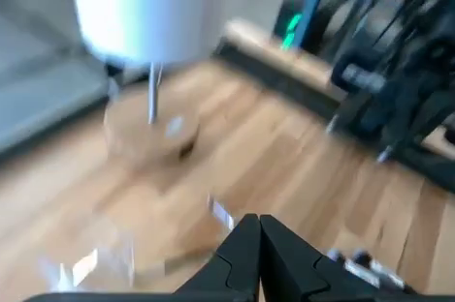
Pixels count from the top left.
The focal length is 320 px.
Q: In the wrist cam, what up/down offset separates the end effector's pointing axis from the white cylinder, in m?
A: Up 0.084 m
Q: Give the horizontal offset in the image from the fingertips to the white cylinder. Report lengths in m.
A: Left 0.079 m
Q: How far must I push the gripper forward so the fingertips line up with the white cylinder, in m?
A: 0.237 m
